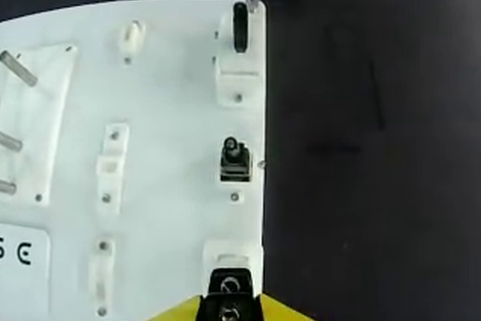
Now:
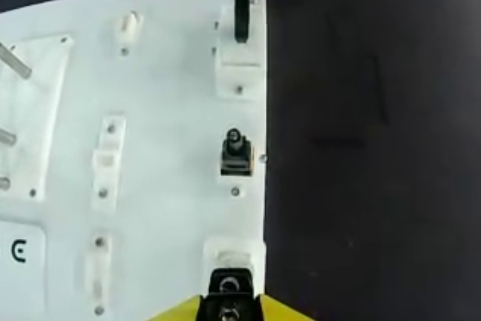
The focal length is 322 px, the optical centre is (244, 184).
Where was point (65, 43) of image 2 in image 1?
[70, 51]
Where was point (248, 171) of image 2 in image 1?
[247, 177]
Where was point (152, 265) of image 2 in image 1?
[153, 268]
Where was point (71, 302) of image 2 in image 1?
[75, 303]
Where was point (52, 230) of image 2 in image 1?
[56, 234]
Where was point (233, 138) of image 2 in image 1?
[230, 146]
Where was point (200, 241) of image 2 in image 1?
[200, 245]
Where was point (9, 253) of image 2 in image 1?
[15, 256]
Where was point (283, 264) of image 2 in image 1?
[281, 266]
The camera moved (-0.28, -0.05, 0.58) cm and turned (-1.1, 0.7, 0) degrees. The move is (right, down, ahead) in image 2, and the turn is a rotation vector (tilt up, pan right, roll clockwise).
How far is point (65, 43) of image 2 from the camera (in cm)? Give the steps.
Same point in image 1: (70, 51)
Lens distortion: too large to triangulate
Estimated depth ≈ 18.8 cm
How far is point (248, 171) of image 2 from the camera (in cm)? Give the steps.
Same point in image 1: (247, 177)
Lens distortion: small
Corrected for the turn = (247, 177) rotated by (1.1, -0.7, 0) degrees = (243, 171)
Disparity in x = 243 - 248 = -5 px, too small to triangulate
Estimated depth ≈ 16.8 cm
